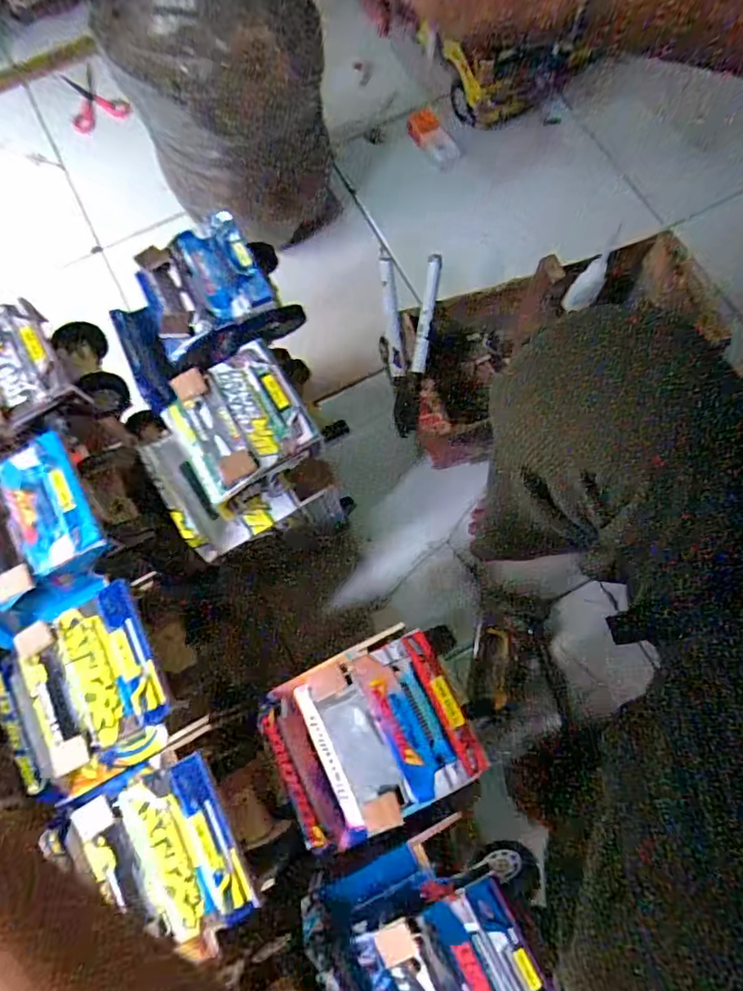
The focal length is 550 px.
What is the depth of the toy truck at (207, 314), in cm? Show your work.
Edge pixels: (122, 350), (276, 256)
True size: about 16.6 cm
Size in the image = sqrt((276 - 122)^2 + (350 - 256)^2) = 180 px
Depth = focal length * true size / size in the image = 550 * 16.6 / 180 = 50.7 cm
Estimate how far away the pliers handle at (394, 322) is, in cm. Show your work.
Edge pixels: (384, 248), (398, 378)
True size: about 15.1 cm
Size in the image = sqrt((398 - 384)^2 + (378 - 248)^2) = 131 px
Depth = focal length * true size / size in the image = 550 * 15.1 / 131 = 63.4 cm
